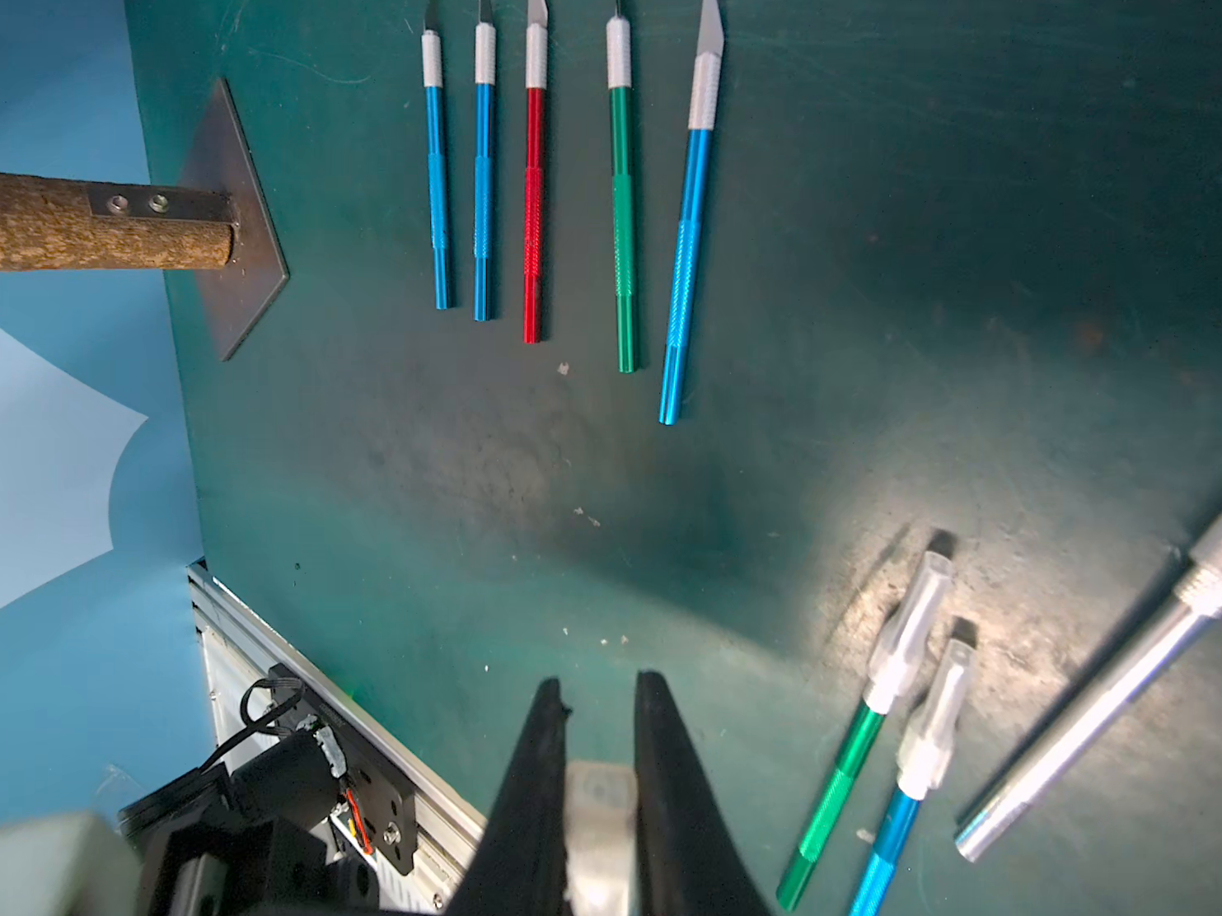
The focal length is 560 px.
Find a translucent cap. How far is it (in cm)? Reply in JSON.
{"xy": [898, 649], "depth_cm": 16.0}
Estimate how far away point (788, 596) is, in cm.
18.6
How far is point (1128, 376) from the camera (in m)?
0.13
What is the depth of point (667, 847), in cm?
6.3
